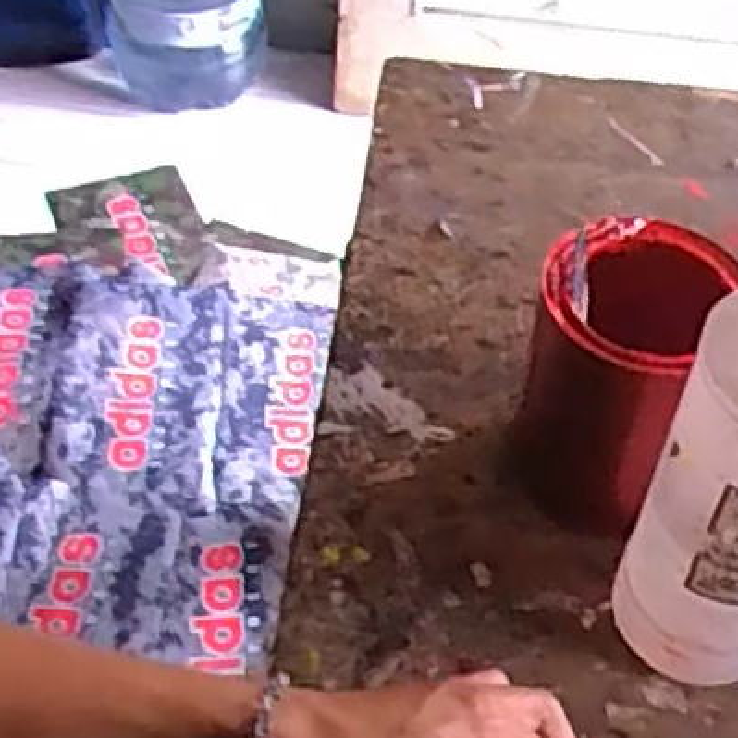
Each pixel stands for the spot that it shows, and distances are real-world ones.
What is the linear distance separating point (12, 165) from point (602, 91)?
103.8 cm

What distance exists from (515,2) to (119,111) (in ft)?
2.095

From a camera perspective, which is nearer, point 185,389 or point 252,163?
point 185,389

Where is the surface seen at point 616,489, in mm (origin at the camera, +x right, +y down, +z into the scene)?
(133, 64, 645)

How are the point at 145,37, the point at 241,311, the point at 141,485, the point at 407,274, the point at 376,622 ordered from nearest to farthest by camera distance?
the point at 376,622 < the point at 407,274 < the point at 141,485 < the point at 241,311 < the point at 145,37

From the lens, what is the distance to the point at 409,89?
933mm

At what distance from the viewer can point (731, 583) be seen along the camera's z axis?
1.762 ft

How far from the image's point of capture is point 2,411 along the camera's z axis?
1428 mm

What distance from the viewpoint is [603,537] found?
2.118 ft

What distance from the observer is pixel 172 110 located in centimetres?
189.7

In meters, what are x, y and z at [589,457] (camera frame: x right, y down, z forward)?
(0.118, 0.048, 0.650)

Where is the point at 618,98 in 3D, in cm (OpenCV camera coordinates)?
(20.2, -21.9, 96.3)

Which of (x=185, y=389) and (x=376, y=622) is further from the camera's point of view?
(x=185, y=389)

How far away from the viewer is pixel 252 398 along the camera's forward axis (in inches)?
59.68

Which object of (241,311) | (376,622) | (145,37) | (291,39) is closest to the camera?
(376,622)

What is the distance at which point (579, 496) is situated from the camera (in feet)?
2.143

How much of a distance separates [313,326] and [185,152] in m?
0.439

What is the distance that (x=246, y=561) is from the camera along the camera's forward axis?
1.335 meters

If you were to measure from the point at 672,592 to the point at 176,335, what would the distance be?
1072 mm

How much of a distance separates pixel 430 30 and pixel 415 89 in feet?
3.113

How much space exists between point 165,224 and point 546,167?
92.9cm

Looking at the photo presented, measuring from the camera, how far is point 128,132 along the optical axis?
1846 millimetres
